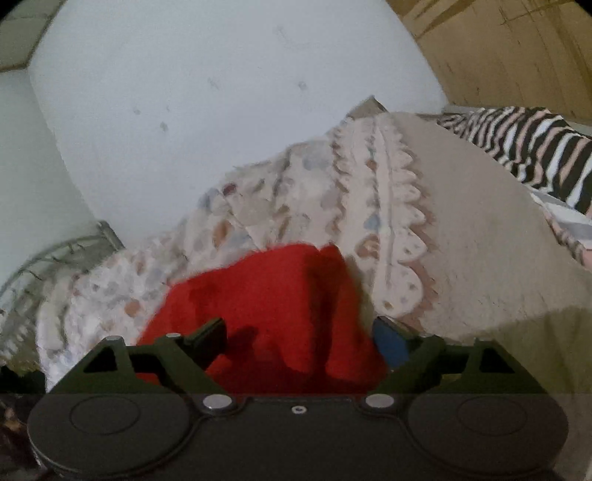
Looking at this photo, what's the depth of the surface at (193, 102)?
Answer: 126.8 centimeters
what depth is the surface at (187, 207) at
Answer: 159.4 centimeters
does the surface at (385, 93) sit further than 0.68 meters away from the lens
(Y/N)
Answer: Y
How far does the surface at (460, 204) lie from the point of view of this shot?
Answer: 22.9 centimeters
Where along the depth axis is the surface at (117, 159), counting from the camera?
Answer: 148.7 centimeters
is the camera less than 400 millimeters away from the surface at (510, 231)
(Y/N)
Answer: Y
